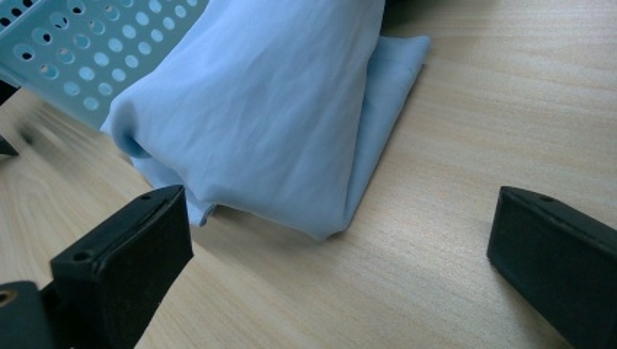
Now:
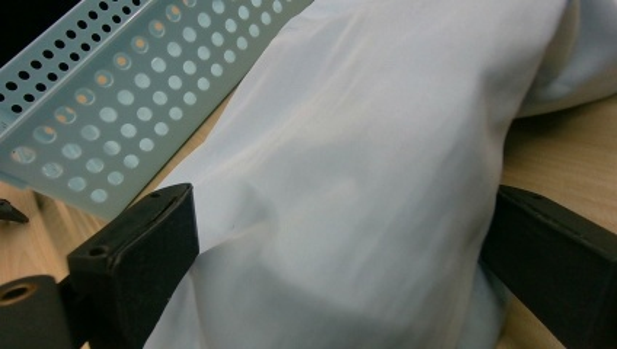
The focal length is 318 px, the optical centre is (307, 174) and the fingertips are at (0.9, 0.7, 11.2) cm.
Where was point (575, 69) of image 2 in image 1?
out of view
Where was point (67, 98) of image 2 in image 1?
[61, 3]
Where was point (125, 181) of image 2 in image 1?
[114, 92]
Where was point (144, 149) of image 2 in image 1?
[130, 65]
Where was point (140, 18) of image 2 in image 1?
out of view
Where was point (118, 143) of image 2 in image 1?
[107, 56]
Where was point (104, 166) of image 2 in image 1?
[94, 76]
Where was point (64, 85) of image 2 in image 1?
out of view
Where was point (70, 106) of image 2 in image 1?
[64, 13]
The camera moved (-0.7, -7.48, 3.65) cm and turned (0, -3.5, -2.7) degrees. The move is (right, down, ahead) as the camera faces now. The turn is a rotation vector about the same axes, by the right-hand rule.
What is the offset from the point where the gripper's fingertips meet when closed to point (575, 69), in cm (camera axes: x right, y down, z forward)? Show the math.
Same point in image 1: out of view, so can't triangulate
Depth ≈ 10.2 cm
Right of the camera = (x − centre x) × depth ÷ focal length = (575 − 307) × 10.2 ÷ 318 = 8.6 cm
Down from the camera = (y − centre y) × depth ÷ focal length = (69 − 174) × 10.2 ÷ 318 = -3.4 cm
From the fingertips = (right, down, depth) − fingertips = (8.6, -3.4, 10.2) − (0.9, 0.7, 11.2) = (7.7, -4.1, -1.0) cm
Between the fingers? no
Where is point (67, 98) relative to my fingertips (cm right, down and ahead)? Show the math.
Same point in image 1: (61, 3)
Lens distortion: small
Corrected for the turn = (61, 3) rotated by (0, 3.5, 2.7) degrees = (98, 0)
Shift in y = 0 − 98 = -98 px
Pixels from centre = 0 − 174 = -174 px
Depth = (focal length × move down − pixels from centre × move ahead) ÷ shift = (318 × (-7.48) − (-174) × 3.65) ÷ (-98) = (-2378.64 − (-635.1)) ÷ (-98) = -1743.54 ÷ (-98) = 17.8 cm
Right of the camera ≈ -13.6 cm
Down from the camera ≈ -4.3 cm
From the fingertips = (right, down, depth) − fingertips = (-13.6, -4.3, 17.8) − (0.9, 0.7, 11.2) = (-14.5, -5.0, 6.6) cm
Between the fingers? no
